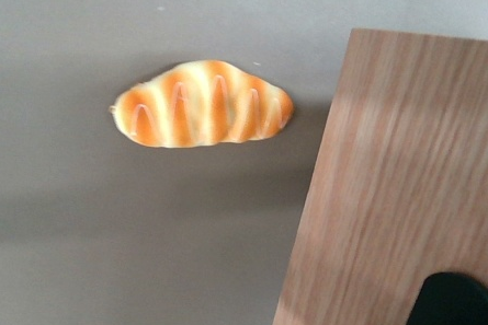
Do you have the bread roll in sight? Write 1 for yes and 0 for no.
1
